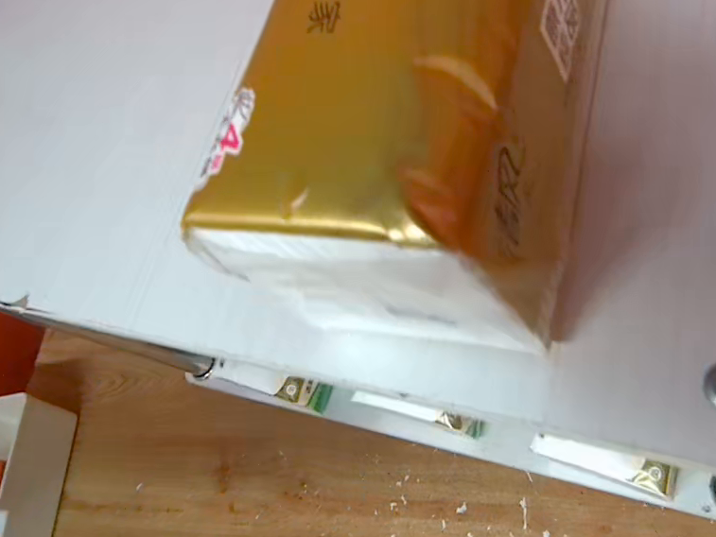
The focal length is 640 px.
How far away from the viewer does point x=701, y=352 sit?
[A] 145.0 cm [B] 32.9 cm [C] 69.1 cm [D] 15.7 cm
D
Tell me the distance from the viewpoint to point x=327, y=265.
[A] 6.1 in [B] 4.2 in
A
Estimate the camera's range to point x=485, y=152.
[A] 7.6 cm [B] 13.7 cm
B
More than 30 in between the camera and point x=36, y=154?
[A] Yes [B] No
B
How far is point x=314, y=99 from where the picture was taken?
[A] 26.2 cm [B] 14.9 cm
B
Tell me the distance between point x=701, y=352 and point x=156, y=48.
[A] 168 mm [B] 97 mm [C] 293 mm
C
